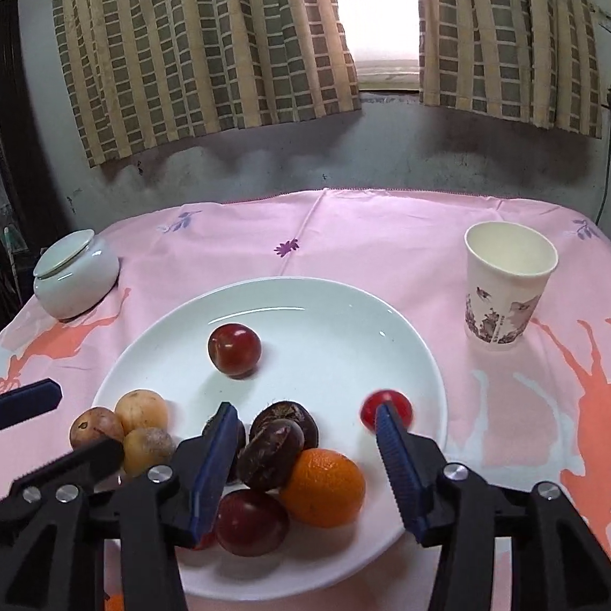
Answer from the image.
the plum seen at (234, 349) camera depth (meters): 0.236
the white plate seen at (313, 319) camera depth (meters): 0.276
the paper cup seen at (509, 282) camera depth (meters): 0.182
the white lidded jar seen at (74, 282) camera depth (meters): 0.346
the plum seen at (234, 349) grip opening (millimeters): 41
